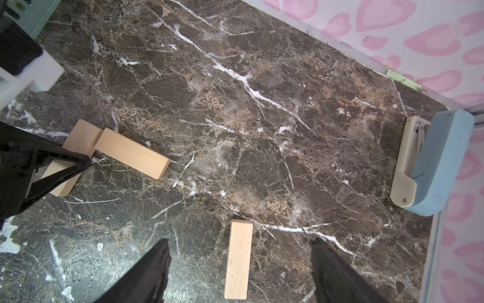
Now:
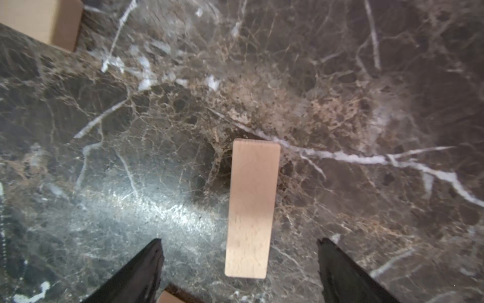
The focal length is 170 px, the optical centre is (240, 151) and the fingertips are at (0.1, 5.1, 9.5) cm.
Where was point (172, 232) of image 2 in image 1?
[195, 273]
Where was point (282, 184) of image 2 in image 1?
[254, 243]
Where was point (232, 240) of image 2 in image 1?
[229, 274]
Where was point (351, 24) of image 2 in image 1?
[280, 171]
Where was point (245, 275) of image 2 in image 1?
[235, 297]
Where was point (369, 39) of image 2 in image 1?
[288, 177]
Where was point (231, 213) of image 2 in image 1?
[229, 259]
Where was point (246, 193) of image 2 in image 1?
[237, 248]
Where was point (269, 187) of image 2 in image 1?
[248, 244]
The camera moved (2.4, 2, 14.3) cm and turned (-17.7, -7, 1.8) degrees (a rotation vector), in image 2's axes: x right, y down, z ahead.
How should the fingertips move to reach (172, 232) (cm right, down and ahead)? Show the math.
In image 1: (195, 273)
Lens distortion: small
With the camera's turn undone = (195, 273) rotated by (17.7, 7, -1.8) degrees = (224, 205)
Disparity in x = 224 - 172 = 52 px
Pixels from centre = 224 - 240 = -16 px
Depth = (focal length * move right - pixels from centre * move ahead) / disparity = (170 * 2.4 - (-16) * 14.3) / 52 = (408 - (-228.8)) / 52 = 636.8 / 52 = 12.2 cm
Right of the camera ≈ -4.9 cm
Down from the camera ≈ 5.4 cm
Offset = (right, down, depth) - fingertips = (-4.9, 5.4, 12.2) - (0.1, 5.1, 9.5) = (-5.0, 0.3, 2.7) cm
Between the fingers? no
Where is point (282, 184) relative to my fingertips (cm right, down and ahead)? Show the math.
In image 1: (254, 243)
Lens distortion: small
With the camera's turn undone = (254, 243) rotated by (17.7, 7, -1.8) degrees = (275, 183)
Disparity in x = 275 - 282 = -7 px, too small to triangulate
Depth by eye ≈ 12.3 cm
Right of the camera ≈ 3.0 cm
Down from the camera ≈ 2.2 cm
Offset = (right, down, depth) - fingertips = (3.0, 2.2, 12.3) - (0.1, 5.1, 9.5) = (2.9, -2.9, 2.8) cm
Between the fingers? no
